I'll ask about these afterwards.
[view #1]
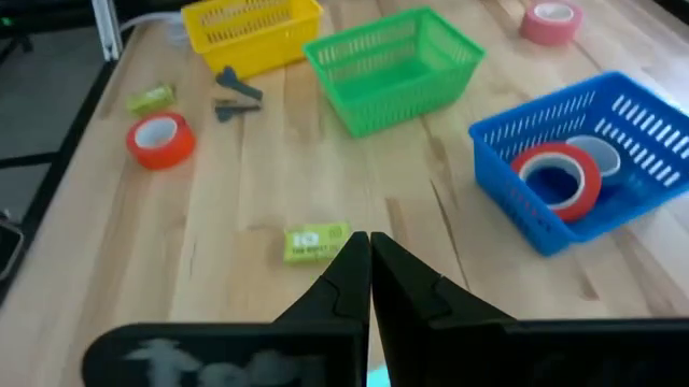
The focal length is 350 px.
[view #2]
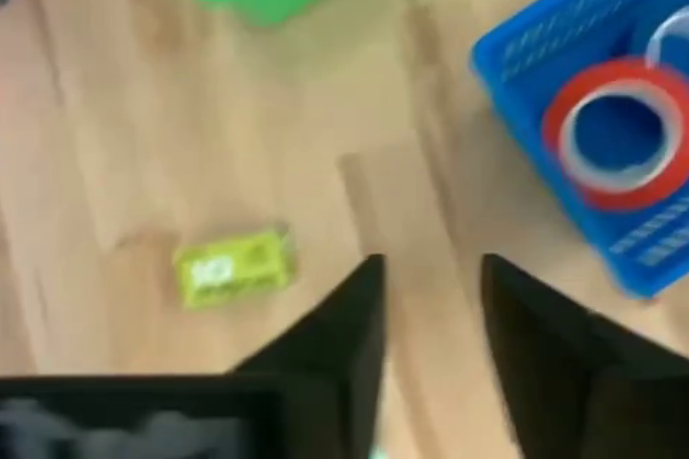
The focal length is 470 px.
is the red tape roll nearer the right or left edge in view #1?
Left
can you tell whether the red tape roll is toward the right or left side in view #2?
Right
